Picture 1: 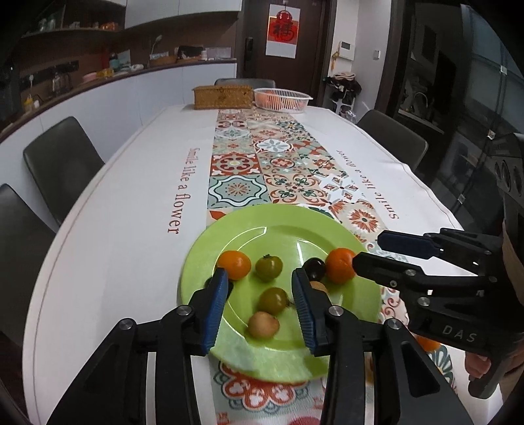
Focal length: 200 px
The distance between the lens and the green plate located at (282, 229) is 26.1 centimetres.
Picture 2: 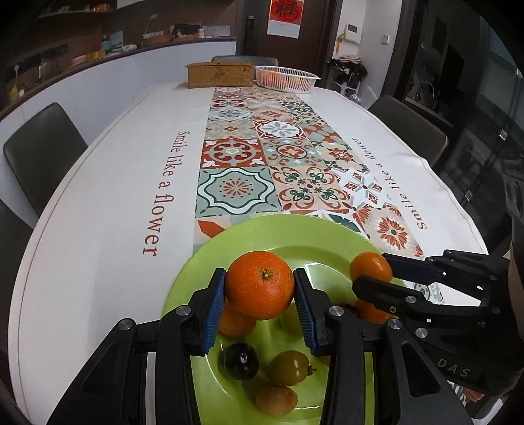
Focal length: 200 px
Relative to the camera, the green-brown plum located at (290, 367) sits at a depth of 10.6 centimetres.
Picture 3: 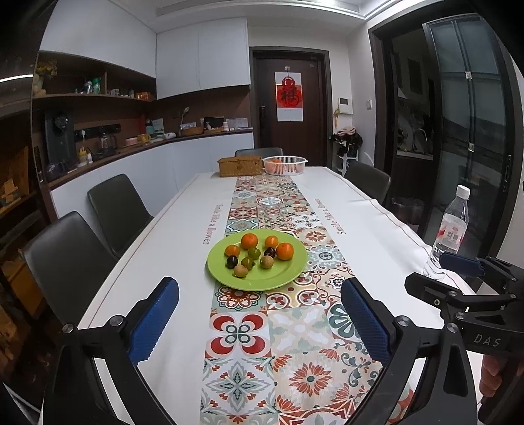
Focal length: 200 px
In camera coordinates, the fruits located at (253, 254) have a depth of 44.0 centimetres.
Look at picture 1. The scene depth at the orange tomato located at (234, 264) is 19.7 centimetres.
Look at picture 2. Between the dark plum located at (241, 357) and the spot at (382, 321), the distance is 10.6 centimetres.
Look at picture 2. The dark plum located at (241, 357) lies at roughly 10.8 centimetres from the camera.
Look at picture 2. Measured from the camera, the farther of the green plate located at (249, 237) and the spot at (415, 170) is the spot at (415, 170).
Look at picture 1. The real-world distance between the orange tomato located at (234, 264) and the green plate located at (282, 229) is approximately 9.0 centimetres.
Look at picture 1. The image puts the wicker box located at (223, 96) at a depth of 71.6 centimetres.
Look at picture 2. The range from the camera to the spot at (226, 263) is 16.5 centimetres.
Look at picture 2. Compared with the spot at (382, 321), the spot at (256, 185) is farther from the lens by 14.1 centimetres.
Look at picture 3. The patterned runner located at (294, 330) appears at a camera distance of 28.4 centimetres.
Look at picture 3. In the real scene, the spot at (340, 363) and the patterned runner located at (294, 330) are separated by 9.4 centimetres, point to point.
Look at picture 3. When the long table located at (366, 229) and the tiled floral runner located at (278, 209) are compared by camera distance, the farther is the tiled floral runner.
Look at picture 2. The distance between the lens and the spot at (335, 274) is 17.7 centimetres.
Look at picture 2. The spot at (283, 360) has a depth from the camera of 11.0 centimetres.
